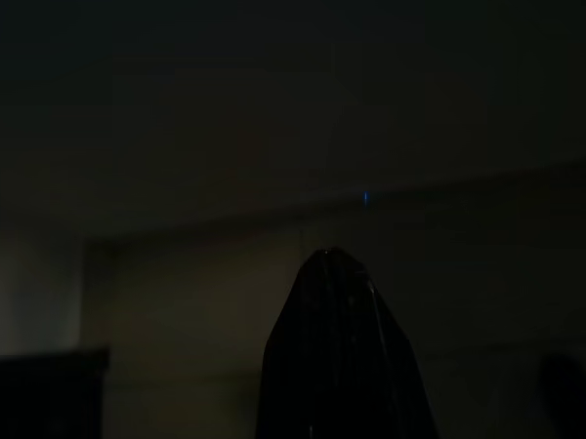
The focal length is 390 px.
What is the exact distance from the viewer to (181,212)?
2.580ft

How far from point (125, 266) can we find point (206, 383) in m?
0.30

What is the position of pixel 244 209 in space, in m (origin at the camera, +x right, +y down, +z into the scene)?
(-0.100, -0.021, 0.807)

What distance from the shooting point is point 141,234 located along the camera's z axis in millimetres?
863

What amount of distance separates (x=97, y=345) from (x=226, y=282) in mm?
289

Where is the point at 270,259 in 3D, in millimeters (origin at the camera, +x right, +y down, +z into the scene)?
(-48, 81, 810)

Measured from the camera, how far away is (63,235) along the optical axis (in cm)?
78.3

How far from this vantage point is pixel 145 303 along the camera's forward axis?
82.7cm

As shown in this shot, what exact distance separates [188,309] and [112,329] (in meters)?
0.17

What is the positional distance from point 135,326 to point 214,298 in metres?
0.18

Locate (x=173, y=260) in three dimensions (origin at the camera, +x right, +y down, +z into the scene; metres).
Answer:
(-0.255, 0.088, 0.837)

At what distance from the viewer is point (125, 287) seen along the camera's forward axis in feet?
2.76

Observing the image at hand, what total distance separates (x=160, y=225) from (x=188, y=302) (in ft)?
0.57

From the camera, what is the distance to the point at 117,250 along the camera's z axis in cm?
85.9

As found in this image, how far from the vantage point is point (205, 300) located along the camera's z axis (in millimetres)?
809

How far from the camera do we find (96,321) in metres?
0.81

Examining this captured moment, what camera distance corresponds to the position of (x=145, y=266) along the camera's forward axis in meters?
0.84

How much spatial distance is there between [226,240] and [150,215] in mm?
159
